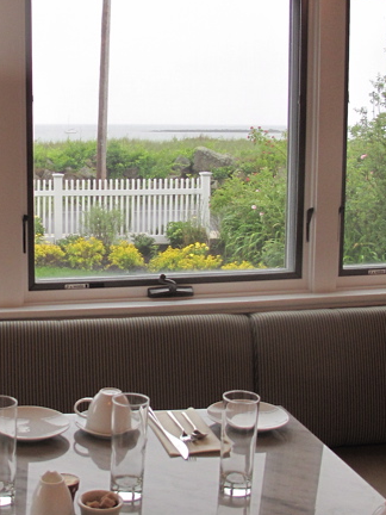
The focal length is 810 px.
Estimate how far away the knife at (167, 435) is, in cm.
199.5
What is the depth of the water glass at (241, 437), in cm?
164.2
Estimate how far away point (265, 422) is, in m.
2.150
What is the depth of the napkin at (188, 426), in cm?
202.7
